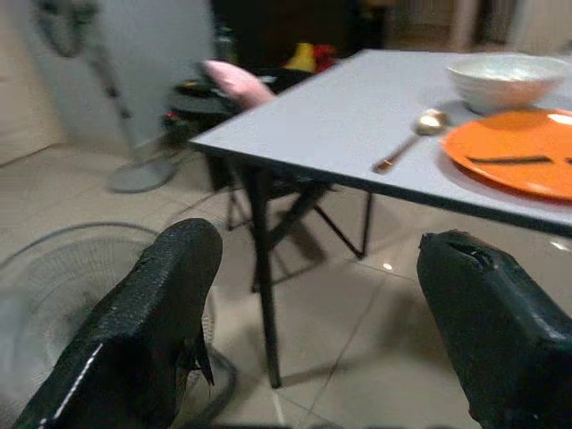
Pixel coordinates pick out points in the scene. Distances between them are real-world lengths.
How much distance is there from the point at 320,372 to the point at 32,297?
673mm

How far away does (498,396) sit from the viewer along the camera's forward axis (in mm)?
67

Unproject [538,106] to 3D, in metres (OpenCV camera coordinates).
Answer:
(0.389, -0.170, 0.580)

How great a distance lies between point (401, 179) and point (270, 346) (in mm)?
575

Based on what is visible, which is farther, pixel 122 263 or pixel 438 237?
pixel 122 263

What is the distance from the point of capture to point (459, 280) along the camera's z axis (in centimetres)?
7.8

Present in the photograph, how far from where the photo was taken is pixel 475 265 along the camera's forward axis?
0.074m

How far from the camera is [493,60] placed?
60.6cm

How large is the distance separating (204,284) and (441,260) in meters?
0.056

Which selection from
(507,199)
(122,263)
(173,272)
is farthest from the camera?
(122,263)

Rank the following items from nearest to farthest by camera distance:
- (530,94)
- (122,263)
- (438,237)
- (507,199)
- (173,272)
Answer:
(173,272), (438,237), (507,199), (530,94), (122,263)

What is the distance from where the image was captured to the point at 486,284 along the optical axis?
0.230 ft

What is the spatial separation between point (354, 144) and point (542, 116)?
26.4cm

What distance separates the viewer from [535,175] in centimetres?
39.0

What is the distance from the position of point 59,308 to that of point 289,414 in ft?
1.846

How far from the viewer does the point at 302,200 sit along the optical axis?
2.535 feet

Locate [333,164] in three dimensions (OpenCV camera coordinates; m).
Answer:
(0.051, -0.063, 0.464)

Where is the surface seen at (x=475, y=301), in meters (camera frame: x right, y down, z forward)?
(0.036, 0.018, 0.073)

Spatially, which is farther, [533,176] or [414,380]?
[414,380]

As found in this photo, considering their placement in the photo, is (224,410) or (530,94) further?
(224,410)

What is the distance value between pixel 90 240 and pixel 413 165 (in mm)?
609

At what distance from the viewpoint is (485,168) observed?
0.404 meters

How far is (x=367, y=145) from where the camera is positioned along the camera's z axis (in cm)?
50.1
